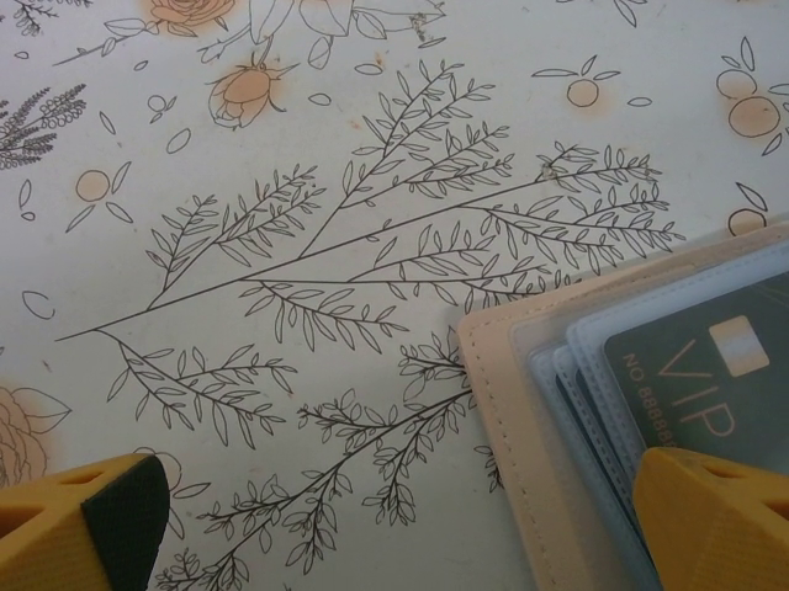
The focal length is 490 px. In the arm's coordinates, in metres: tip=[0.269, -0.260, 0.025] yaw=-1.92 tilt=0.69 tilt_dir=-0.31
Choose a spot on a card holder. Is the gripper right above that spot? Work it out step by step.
Card holder: pixel (555, 510)
Spot straight below the gripper: (402, 467)
Gap right in the image ≈ 0.033 m
Gap up in the image ≈ -0.009 m
Image right, in the arm's axes = (cos(yaw), sin(yaw)) = (cos(-1.92), sin(-1.92)) = (-0.342, -0.940)
Image up, in the arm's axes = (-sin(yaw), cos(yaw)) = (0.940, -0.342)
Move = gap right × image right + gap up × image up = 0.033 × (-0.342, -0.940) + (-0.009) × (0.940, -0.342) = (-0.020, -0.028) m
New position = tip + move = (0.269, -0.260) + (-0.020, -0.028) = (0.249, -0.288) m
Distance to move = √((-0.020)² + (-0.028)²) = 0.034 m
Lined up (within 0.02 m)? 0.034 ≥ 0.02, so no
